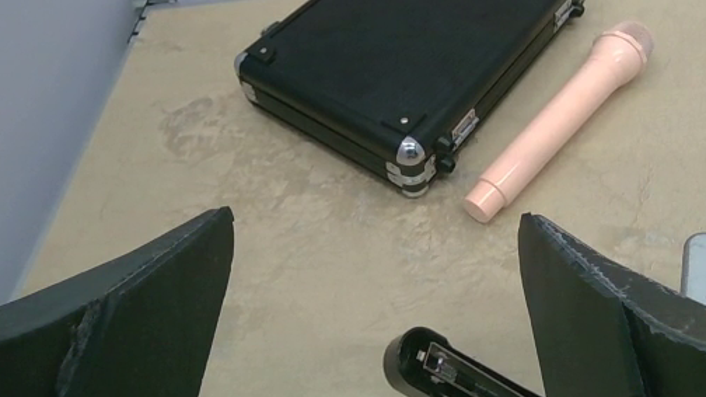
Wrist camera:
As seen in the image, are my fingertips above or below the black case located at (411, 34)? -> Below.
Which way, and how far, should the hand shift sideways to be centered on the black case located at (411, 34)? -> Right 1.5 cm.
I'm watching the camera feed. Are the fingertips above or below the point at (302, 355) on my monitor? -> Above.
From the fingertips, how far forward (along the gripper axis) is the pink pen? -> 21.1 cm.
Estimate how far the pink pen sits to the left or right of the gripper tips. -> Right 12.9 cm.
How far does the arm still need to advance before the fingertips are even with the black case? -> 30.2 cm.
